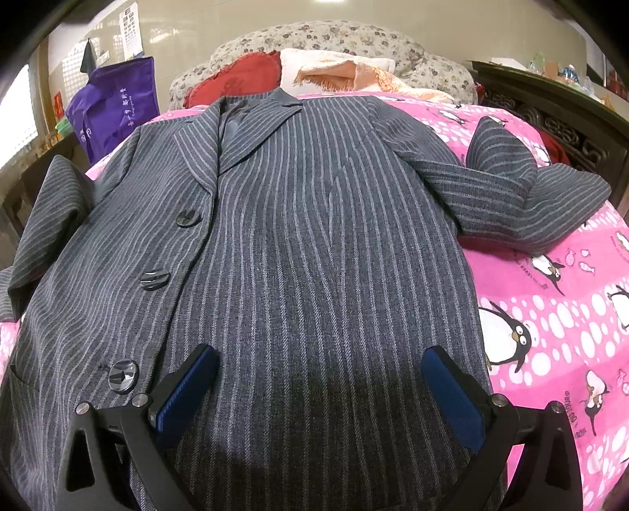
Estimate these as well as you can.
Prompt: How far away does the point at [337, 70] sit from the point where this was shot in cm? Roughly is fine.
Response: 50 cm

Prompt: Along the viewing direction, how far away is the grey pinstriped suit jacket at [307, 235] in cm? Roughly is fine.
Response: 15 cm

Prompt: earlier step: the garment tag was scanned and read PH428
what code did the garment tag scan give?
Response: the garment tag scan gave PH428.

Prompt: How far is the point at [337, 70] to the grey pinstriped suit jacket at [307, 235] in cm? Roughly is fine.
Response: 66 cm

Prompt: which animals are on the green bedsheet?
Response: penguins, but the sheet is pink

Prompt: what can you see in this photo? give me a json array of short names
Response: ["pinstriped jacket", "bedsheet", "bag", "red cushion", "white pillow", "patterned headboard", "dark wooden furniture", "gripper fingers"]

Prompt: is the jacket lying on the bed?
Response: yes, it's spread out on top of the bed.

